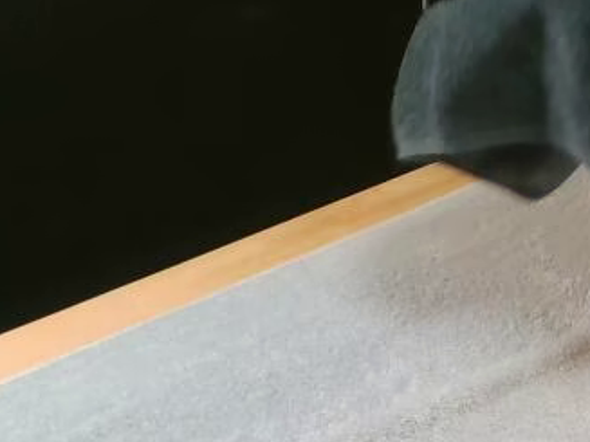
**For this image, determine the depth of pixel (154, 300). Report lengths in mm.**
Maybe 740mm.

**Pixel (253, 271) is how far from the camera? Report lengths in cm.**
Roughly 75.3cm.

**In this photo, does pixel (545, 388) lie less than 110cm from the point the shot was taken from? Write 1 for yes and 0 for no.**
1

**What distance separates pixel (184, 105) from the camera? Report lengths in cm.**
The depth is 130.9cm.

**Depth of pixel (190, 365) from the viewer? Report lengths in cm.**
That's 66.6cm.

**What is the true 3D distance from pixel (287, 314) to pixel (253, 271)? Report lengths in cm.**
They're about 6.9cm apart.

